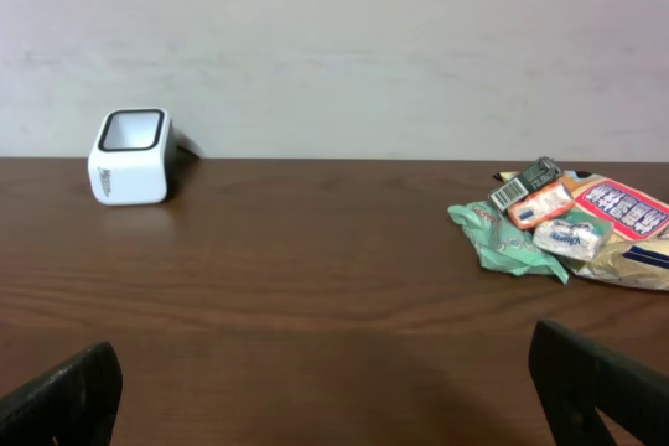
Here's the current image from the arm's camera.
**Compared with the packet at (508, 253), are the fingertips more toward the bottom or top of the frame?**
Bottom.

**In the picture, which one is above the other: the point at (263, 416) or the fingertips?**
The fingertips.

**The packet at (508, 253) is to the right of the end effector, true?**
yes

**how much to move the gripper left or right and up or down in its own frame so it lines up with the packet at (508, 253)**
177 mm right; 108 mm down.

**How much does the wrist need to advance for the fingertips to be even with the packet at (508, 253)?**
251 mm forward.

